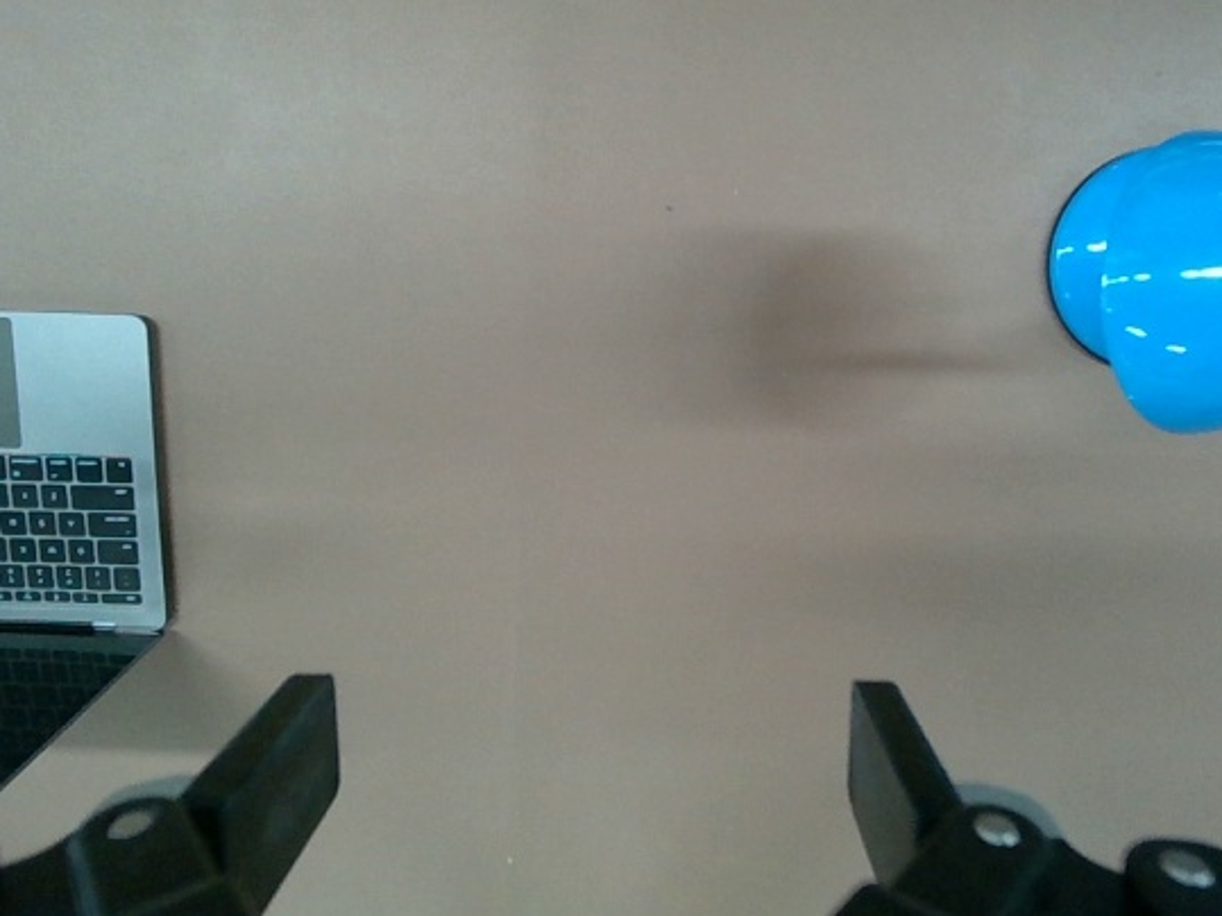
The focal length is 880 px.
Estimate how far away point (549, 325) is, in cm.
56.0
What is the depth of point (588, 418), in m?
0.569
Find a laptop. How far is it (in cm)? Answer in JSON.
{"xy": [46, 472], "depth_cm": 56.3}
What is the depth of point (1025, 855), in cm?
9.9
